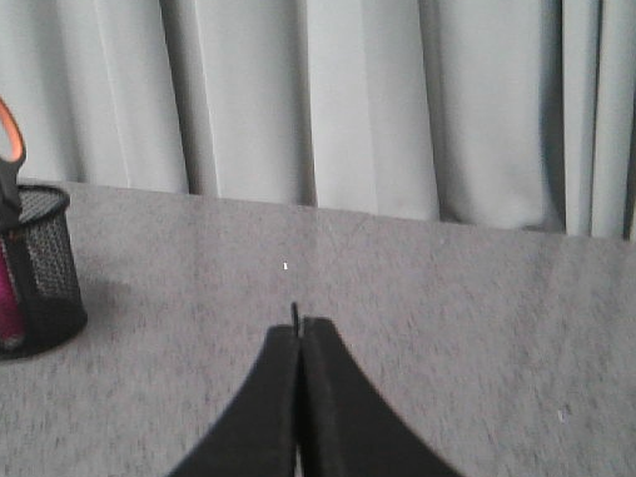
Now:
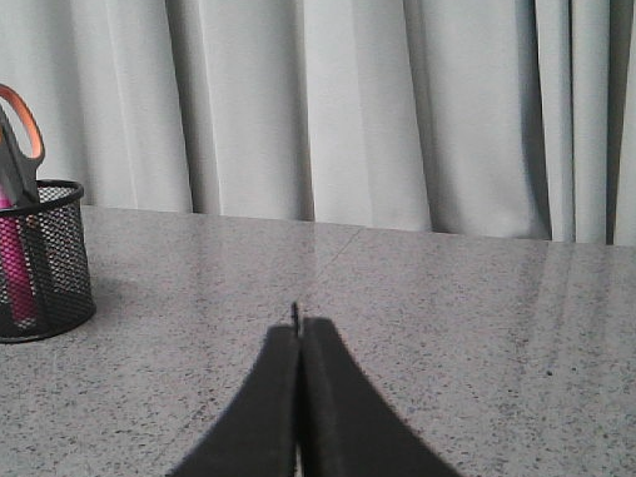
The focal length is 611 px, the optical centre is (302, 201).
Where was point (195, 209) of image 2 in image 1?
[191, 189]
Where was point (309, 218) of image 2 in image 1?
[311, 202]
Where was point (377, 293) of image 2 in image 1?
[384, 300]
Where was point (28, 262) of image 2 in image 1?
[12, 279]
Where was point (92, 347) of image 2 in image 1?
[83, 368]
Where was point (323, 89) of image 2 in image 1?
[326, 69]
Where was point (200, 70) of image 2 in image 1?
[195, 44]
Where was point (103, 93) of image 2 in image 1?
[91, 66]
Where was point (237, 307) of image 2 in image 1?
[236, 317]
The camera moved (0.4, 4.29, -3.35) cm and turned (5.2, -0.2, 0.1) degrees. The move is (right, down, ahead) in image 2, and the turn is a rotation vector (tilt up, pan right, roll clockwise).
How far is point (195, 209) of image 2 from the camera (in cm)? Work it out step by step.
Same point in image 1: (191, 189)
Lens distortion: small
With the camera's turn undone = (191, 189) rotated by (-5.2, 0.2, -0.1) degrees = (193, 245)
Parallax in y = 245 - 209 = 36 px
Pixels from centre = 245 - 201 = 44 px
Depth = (focal length * move down - pixels from centre * move ahead) / parallax = (611 * 4.29 - 44 * (-3.35)) / 36 = (2621.19 - (-147.4)) / 36 = 2768.59 / 36 = 76.9 cm
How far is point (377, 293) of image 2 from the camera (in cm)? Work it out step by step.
Same point in image 1: (384, 300)
Lens distortion: small
With the camera's turn undone = (384, 300) rotated by (-5.2, 0.2, -0.1) degrees = (388, 358)
Parallax in y = 358 - 293 = 65 px
Pixels from centre = 358 - 201 = 157 px
Depth = (focal length * move down - pixels from centre * move ahead) / parallax = (611 * 4.29 - 157 * (-3.35)) / 65 = (2621.19 - (-525.95)) / 65 = 3147.14 / 65 = 48.4 cm
